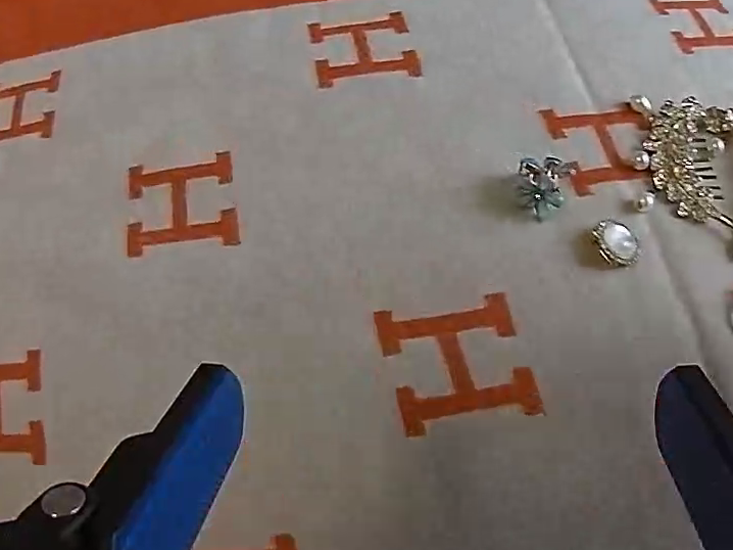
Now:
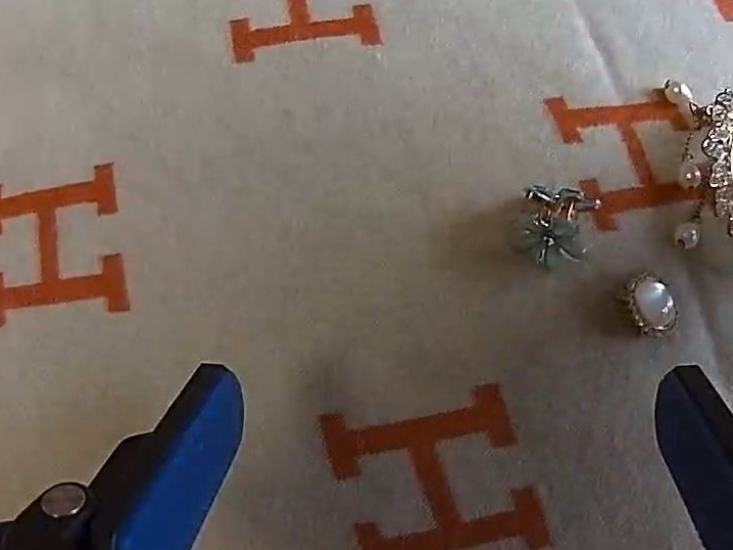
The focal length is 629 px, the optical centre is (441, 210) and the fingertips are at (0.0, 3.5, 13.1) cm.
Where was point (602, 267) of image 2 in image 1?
[580, 219]
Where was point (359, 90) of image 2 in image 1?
[407, 106]
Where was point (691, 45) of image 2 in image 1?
[654, 72]
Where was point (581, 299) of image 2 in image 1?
[564, 239]
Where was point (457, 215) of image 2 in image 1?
[474, 184]
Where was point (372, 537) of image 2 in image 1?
[408, 397]
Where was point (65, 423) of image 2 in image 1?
[185, 326]
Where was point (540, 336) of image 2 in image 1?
[534, 263]
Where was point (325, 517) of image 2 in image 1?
[374, 382]
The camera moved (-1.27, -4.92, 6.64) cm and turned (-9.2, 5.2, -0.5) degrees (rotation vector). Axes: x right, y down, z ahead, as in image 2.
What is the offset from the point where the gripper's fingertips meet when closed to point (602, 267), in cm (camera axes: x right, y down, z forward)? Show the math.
Same point in image 1: (580, 219)
Lens distortion: small
Without the rotation = (580, 219) rotated by (9.2, -5.2, 0.5) degrees = (523, 119)
Shift in y = 119 - 267 = -148 px
Pixels from centre = 119 - 210 = -91 px
Depth = (focal length * move down - pixels from centre * move ahead) / shift = (629 * (-4.92) - (-91) * 6.64) / (-148) = (-3094.68 - (-604.24)) / (-148) = -2490.44 / (-148) = 16.8 cm
Right of the camera = (x - centre x) * depth / focal length = (602 - 441) * 16.8 / 629 = 4.3 cm
Down from the camera = (y - centre y) * depth / focal length = (267 - 210) * 16.8 / 629 = 1.5 cm
Offset = (right, down, depth) - fingertips = (4.3, 1.5, 16.8) - (0.0, 3.5, 13.1) = (4.3, -2.0, 3.7) cm
Between the fingers? no
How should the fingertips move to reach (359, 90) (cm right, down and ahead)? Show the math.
Same point in image 1: (407, 106)
Lens distortion: small
Without the rotation = (407, 106) rotated by (9.2, -5.2, 0.5) degrees = (348, -4)
Shift in y = -4 - 90 = -94 px
Pixels from centre = -4 - 210 = -214 px
Depth = (focal length * move down - pixels from centre * move ahead) / shift = (629 * (-4.92) - (-214) * 6.64) / (-94) = (-3094.68 - (-1420.96)) / (-94) = -1673.72 / (-94) = 17.8 cm
Right of the camera = (x - centre x) * depth / focal length = (359 - 441) * 17.8 / 629 = -2.3 cm
Down from the camera = (y - centre y) * depth / focal length = (90 - 210) * 17.8 / 629 = -3.4 cm
Offset = (right, down, depth) - fingertips = (-2.3, -3.4, 17.8) - (0.0, 3.5, 13.1) = (-2.3, -6.9, 4.7) cm
Between the fingers? no
